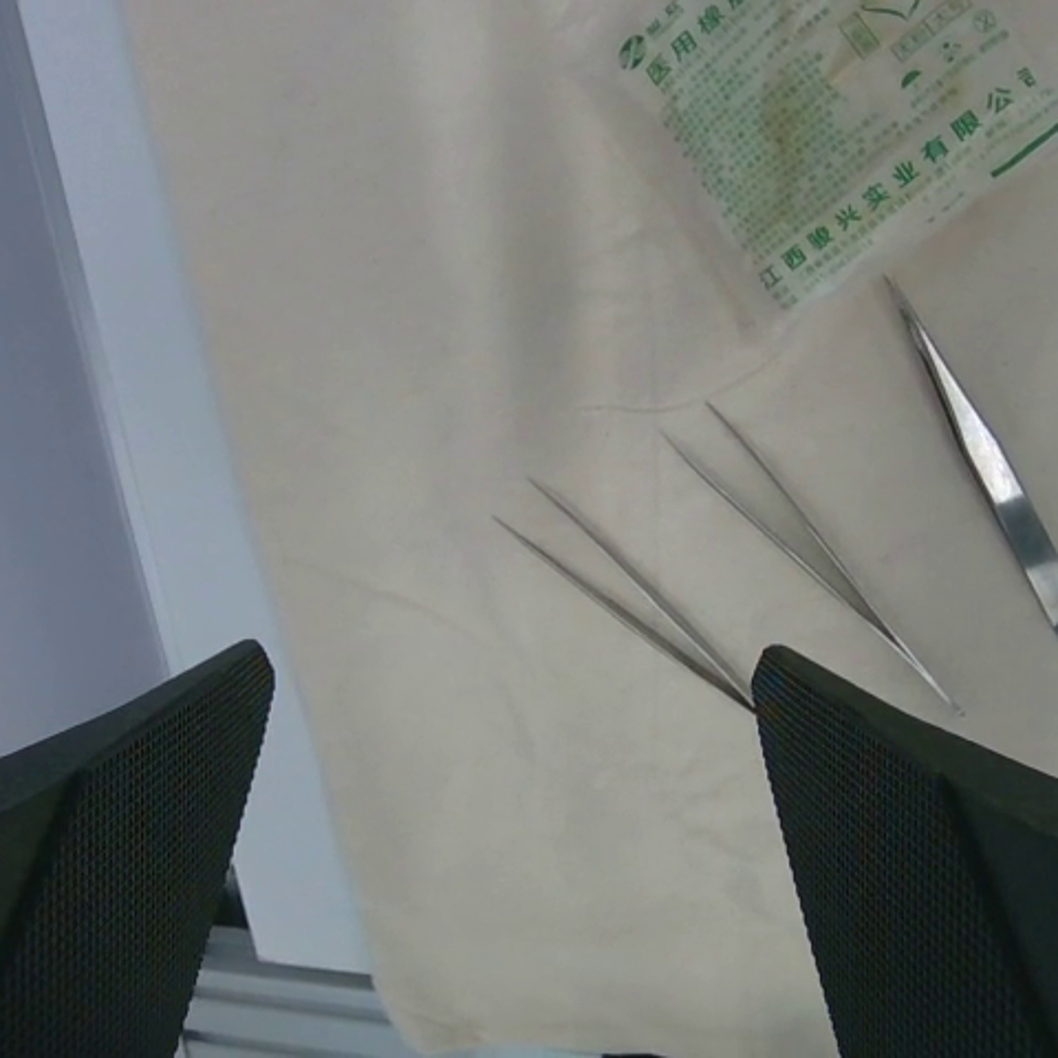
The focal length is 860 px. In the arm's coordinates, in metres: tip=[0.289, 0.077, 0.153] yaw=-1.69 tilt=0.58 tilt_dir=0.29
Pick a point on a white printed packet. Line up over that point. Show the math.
White printed packet: pixel (814, 133)
Going straight down, the gripper lands at: (624, 464)
Gap right in the picture ~ 0.045 m
Gap up in the picture ~ 0.093 m
Picture right, in the arm's axes = (cos(yaw), sin(yaw)) = (cos(-1.69), sin(-1.69)) = (-0.119, -0.993)
Picture up, in the arm's axes = (-sin(yaw), cos(yaw)) = (0.993, -0.119)
Move = gap right * picture right + gap up * picture up = 0.045 * (-0.119, -0.993) + 0.093 * (0.993, -0.119) = (0.087, -0.056) m
Target = tip + move = (0.289, 0.077) + (0.087, -0.056) = (0.376, 0.021) m
Length of the move = sqrt(0.087**2 + (-0.056)**2) = 0.103 m
Lined up before moving (within 0.02 m)? 0.103 >= 0.02, so no
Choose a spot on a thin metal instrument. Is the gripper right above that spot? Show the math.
Thin metal instrument: pixel (999, 483)
Going straight down, the gripper lands at: (624, 464)
Gap right in the picture ~ 0.110 m
Gap up in the picture ~ 0.002 m
Picture right, in the arm's axes = (cos(yaw), sin(yaw)) = (cos(-1.69), sin(-1.69)) = (-0.119, -0.993)
Picture up, in the arm's axes = (-sin(yaw), cos(yaw)) = (0.993, -0.119)
Move = gap right * picture right + gap up * picture up = 0.110 * (-0.119, -0.993) + 0.002 * (0.993, -0.119) = (-0.011, -0.109) m
Target = tip + move = (0.289, 0.077) + (-0.011, -0.109) = (0.278, -0.032) m
Length of the move = sqrt((-0.011)**2 + (-0.109)**2) = 0.110 m
Lined up (within 0.02 m)? 0.110 >= 0.02, so no
